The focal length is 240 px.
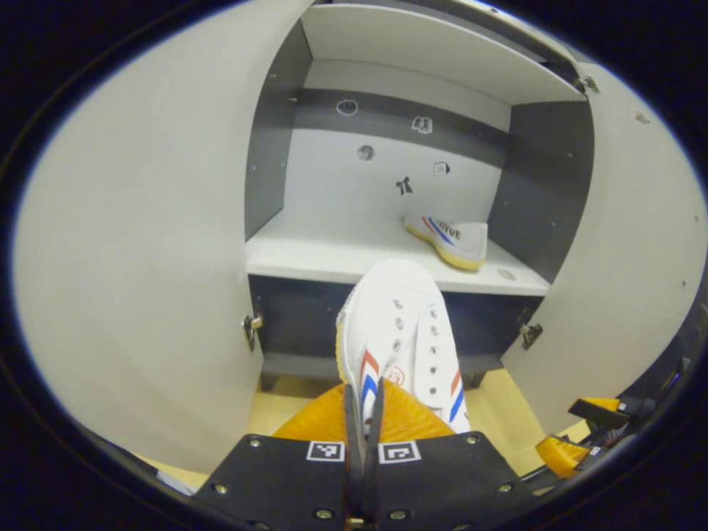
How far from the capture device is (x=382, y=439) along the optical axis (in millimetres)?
72

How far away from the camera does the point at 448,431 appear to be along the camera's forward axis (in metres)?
0.072

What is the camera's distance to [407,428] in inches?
3.07

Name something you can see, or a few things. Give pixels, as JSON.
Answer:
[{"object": "white shoe", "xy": [400, 335]}]

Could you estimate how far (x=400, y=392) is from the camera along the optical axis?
0.109 m

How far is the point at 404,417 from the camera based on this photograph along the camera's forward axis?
0.086m

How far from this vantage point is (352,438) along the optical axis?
7.3 centimetres

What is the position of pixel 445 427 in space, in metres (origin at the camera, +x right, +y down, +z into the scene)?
(0.040, 0.082, 0.075)

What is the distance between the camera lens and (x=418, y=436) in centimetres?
7.1

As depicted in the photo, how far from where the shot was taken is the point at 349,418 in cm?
8.9

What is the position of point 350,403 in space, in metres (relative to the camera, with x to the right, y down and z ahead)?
(-0.003, 0.081, 0.102)
